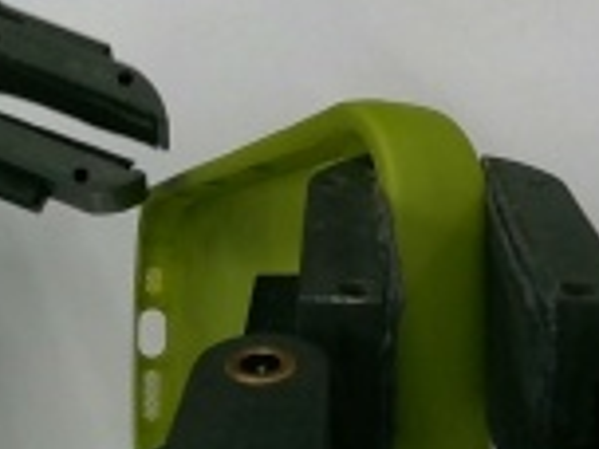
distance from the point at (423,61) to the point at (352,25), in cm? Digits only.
4.4
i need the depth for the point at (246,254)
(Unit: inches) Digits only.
7.5
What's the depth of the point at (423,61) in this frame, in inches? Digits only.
13.5
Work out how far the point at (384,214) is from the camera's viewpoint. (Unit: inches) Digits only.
3.6
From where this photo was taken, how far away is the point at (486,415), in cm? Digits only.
8.9
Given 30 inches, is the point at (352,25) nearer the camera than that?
Yes
